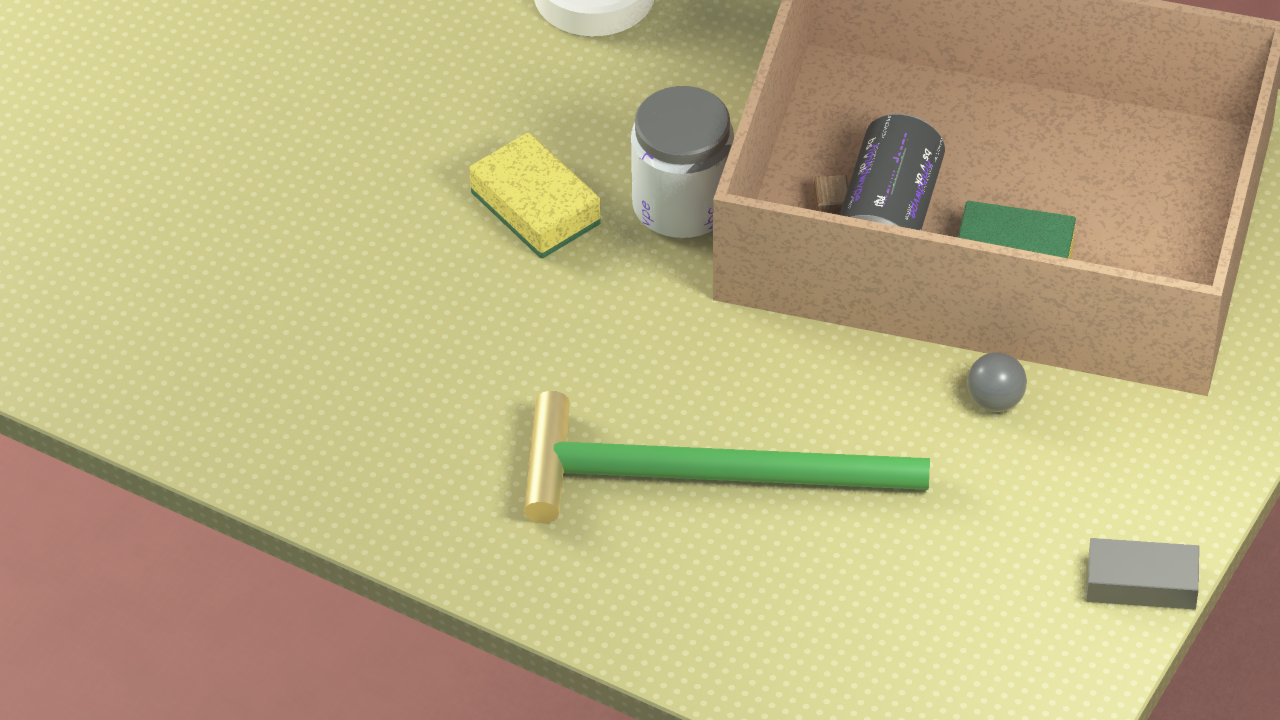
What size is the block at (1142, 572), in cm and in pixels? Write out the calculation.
Real size ≈ 8.2 cm
Endpoints: (1088, 569), (1198, 577)
Size in pixels = √((1198 - 1088)² + (577 - 569)²) = 110 px
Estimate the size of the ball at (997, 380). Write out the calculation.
Real size ≈ 4.6 cm
Endpoints: (997, 352), (997, 411)
Size in pixels = 411 - 352 = 59 px
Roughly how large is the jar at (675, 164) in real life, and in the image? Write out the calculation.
Real size ≈ 12.2 cm
Endpoints: (659, 233), (694, 87)
Size in pixels = √((694 - 659)² + (233 - 87)²) = 150 px
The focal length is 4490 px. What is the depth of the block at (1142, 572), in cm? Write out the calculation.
Distance = focal length × real size / size in pixels = 4490 × 8.2 / 110 = 334.7 cm
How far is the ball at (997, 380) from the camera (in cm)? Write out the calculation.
Distance = focal length × real size / size in pixels = 4490 × 4.6 / 59 = 350.1 cm
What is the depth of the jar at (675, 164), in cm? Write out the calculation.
Distance = focal length × real size / size in pixels = 4490 × 12.2 / 150 = 365.2 cm
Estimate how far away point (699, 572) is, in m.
3.41
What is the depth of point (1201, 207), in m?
3.64
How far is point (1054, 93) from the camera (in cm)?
372.7
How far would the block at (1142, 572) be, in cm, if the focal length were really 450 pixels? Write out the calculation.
Distance = focal length × real size / size in pixels = 450 × 8.2 / 110 = 33.5 cm
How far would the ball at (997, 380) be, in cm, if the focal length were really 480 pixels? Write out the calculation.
Distance = focal length × real size / size in pixels = 480 × 4.6 / 59 = 37.4 cm
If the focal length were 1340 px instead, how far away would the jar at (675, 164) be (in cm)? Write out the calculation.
Distance = focal length × real size / size in pixels = 1340 × 12.2 / 150 = 109.0 cm
